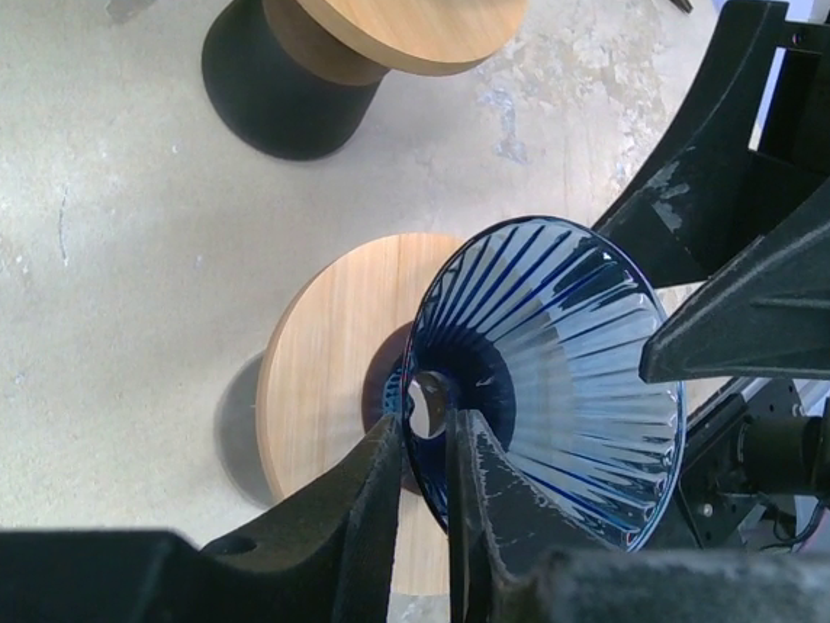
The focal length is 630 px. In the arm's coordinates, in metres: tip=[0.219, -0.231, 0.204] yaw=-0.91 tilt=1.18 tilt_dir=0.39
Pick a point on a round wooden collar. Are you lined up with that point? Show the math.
Round wooden collar: pixel (424, 29)
Going straight down, the gripper lands at: (232, 451)
Gap right in the image ≈ 0.018 m
Gap up in the image ≈ 0.149 m
Image right, in the arm's axes = (cos(yaw), sin(yaw)) = (cos(-0.91), sin(-0.91)) = (0.614, -0.790)
Image up, in the arm's axes = (-sin(yaw), cos(yaw)) = (0.790, 0.614)
Move = gap right * image right + gap up * image up = 0.018 * (0.614, -0.790) + 0.149 * (0.790, 0.614) = (0.129, 0.077) m
Target = tip + move = (0.219, -0.231) + (0.129, 0.077) = (0.348, -0.154) m
Length of the move = sqrt(0.129^2 + 0.077^2) = 0.150 m
Lined up (within 0.02 m)? 0.150 >= 0.02, so no
